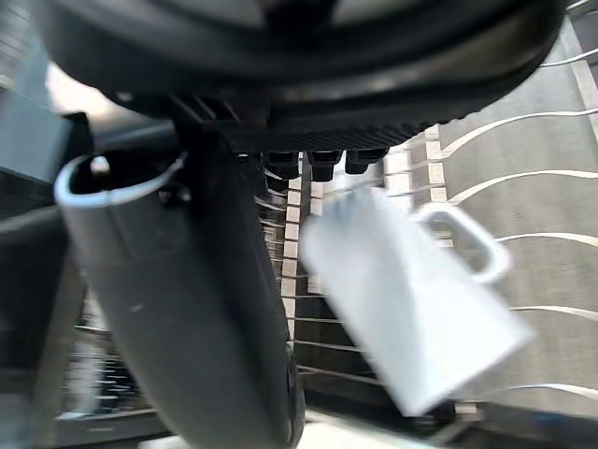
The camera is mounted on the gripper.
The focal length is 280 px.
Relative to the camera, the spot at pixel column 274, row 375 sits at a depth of seven centimetres.
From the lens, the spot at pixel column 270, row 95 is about five centimetres away.
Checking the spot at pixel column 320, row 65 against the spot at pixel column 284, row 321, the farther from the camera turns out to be the spot at pixel column 284, row 321.
